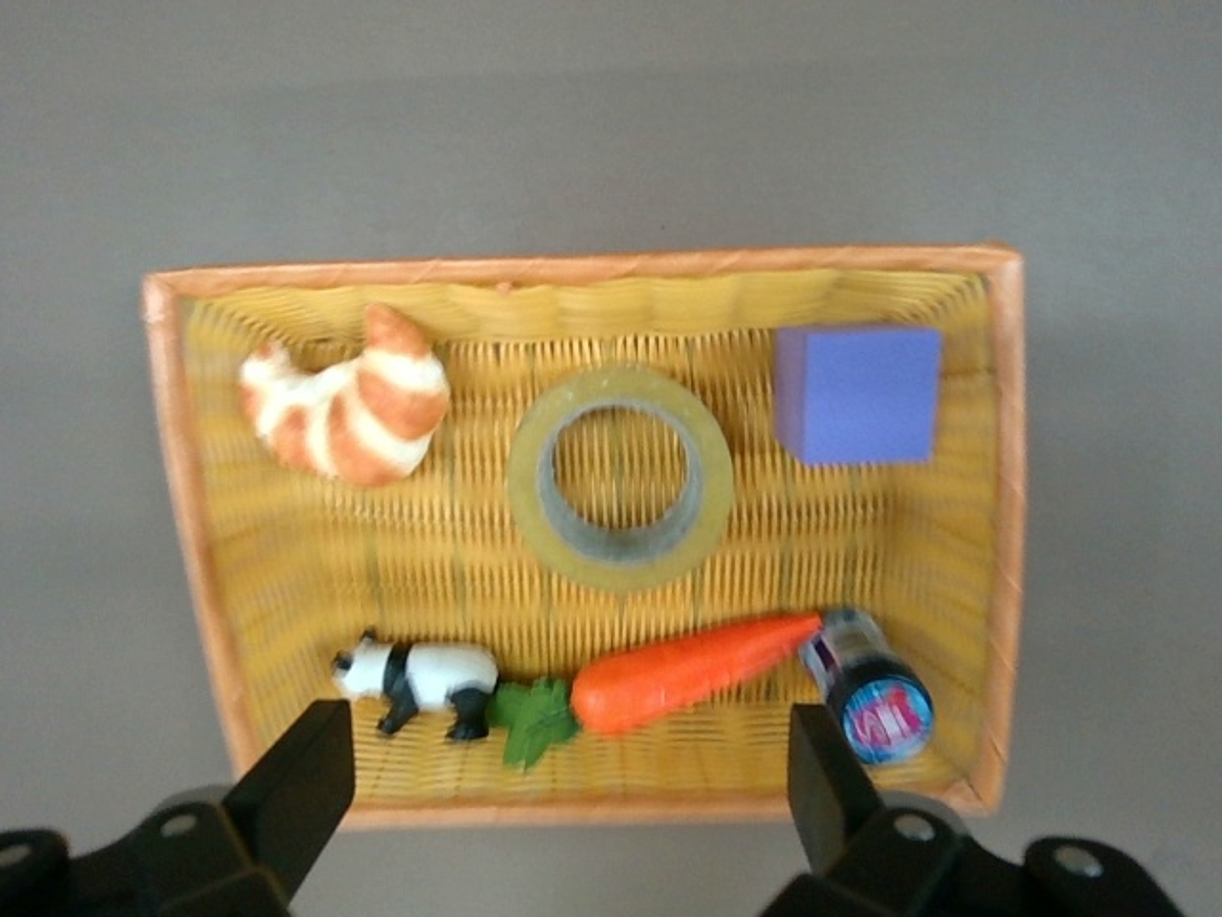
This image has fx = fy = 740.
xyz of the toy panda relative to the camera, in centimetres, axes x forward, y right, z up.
(40.1, -10.5, -11.4)
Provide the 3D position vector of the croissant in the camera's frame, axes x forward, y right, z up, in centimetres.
(35.1, -12.5, 2.2)
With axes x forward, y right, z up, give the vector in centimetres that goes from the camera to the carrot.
(39.9, 0.4, -12.0)
